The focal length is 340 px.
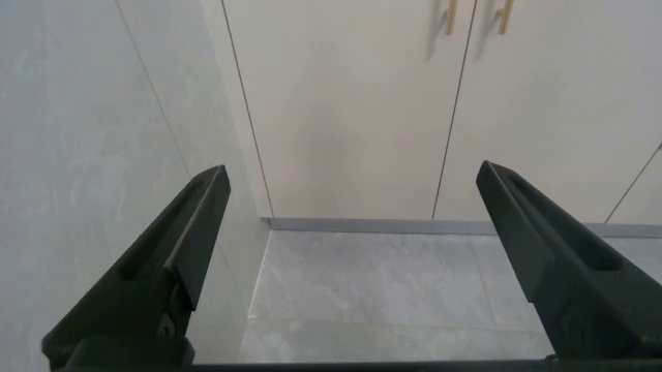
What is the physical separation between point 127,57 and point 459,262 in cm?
79.3

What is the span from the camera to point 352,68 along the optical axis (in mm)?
572

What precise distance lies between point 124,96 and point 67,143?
0.312 feet

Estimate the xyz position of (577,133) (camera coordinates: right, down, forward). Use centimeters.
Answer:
(47.0, -10.8, 61.9)

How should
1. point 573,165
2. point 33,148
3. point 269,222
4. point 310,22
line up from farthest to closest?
point 269,222, point 573,165, point 310,22, point 33,148

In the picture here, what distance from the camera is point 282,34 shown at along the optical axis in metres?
0.55

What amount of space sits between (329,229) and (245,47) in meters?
0.52

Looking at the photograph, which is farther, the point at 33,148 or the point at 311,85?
the point at 311,85

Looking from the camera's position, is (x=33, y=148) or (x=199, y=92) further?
(x=199, y=92)

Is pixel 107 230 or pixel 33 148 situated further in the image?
pixel 107 230

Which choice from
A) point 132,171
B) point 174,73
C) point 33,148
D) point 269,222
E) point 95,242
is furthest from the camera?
point 269,222

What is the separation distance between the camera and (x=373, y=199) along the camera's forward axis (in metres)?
0.77

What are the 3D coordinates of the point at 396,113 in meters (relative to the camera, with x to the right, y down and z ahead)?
(0.127, -0.146, 0.622)

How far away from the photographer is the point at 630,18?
1.593 ft

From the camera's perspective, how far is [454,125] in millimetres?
631

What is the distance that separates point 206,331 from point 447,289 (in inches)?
21.16

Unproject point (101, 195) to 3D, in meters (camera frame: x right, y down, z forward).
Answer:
(-0.229, 0.005, 0.333)

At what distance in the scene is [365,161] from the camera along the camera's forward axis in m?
0.70

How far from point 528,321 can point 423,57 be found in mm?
609

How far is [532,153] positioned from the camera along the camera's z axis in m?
0.66

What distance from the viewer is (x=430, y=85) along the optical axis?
0.58 m

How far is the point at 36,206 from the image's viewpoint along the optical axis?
10.45 inches

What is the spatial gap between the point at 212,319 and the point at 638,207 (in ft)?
3.07
